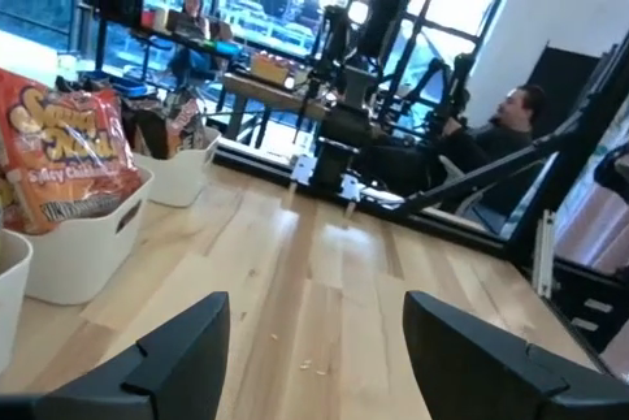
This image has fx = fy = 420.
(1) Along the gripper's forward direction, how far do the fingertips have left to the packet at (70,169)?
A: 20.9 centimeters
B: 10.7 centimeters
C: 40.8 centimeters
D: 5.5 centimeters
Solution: A: 20.9 centimeters
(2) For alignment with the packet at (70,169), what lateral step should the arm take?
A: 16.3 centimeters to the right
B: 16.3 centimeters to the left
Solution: B: 16.3 centimeters to the left
